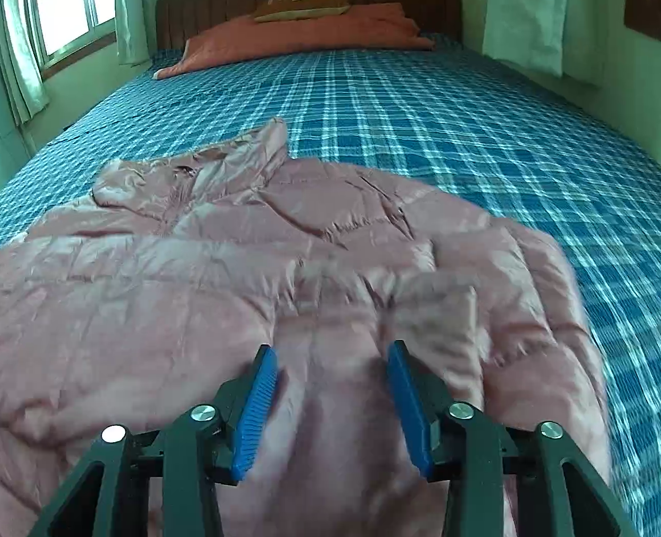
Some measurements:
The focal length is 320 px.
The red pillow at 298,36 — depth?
~87.3 centimeters

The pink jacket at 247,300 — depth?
~14.3 centimeters

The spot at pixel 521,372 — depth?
~10.6 centimeters

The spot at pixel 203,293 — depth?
~14.5 centimeters

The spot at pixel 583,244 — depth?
~20.3 centimeters

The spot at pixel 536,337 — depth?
~11.5 centimeters

